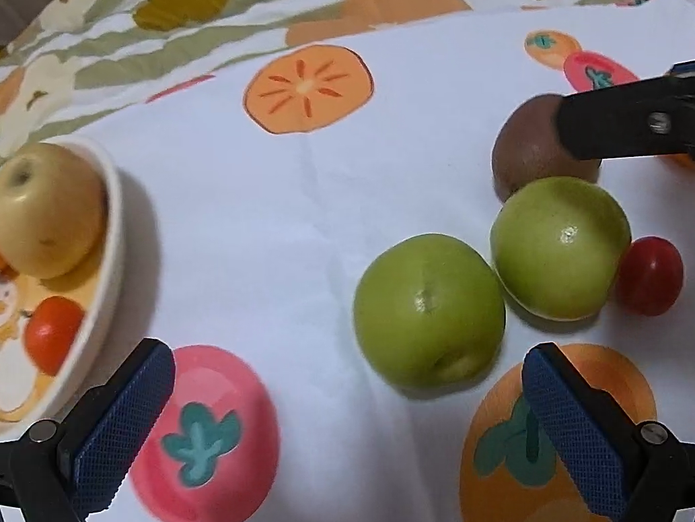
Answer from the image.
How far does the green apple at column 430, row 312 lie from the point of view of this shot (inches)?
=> Approx. 4.7 in.
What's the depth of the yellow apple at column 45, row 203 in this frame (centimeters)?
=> Approx. 16.1 cm.
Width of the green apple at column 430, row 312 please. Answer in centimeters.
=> Approx. 5.0 cm.
